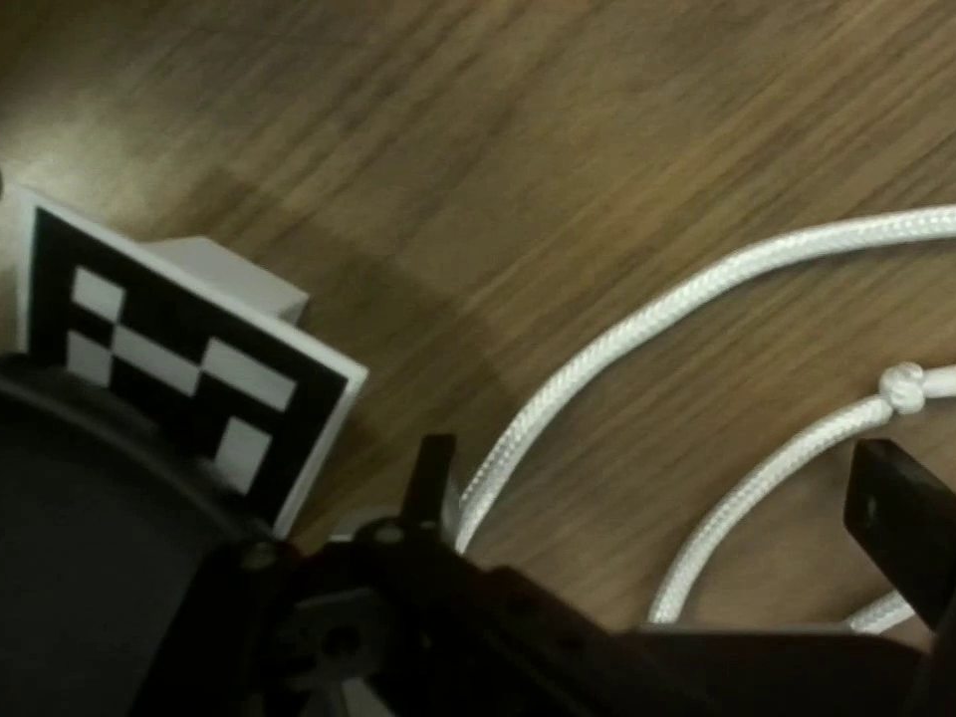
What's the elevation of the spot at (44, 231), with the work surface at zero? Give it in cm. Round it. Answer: Its height is 3 centimeters.
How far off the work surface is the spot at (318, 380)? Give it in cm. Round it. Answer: Its height is 3 centimeters.
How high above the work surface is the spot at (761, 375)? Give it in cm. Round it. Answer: Its height is 0 centimeters.
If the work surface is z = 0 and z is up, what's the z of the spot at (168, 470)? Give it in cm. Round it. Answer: It's 2 centimeters up.
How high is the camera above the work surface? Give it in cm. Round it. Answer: It's 16 centimeters up.
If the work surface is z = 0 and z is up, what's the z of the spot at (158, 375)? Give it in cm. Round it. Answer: Its height is 2 centimeters.
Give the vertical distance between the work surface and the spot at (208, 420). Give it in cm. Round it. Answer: Its height is 2 centimeters.
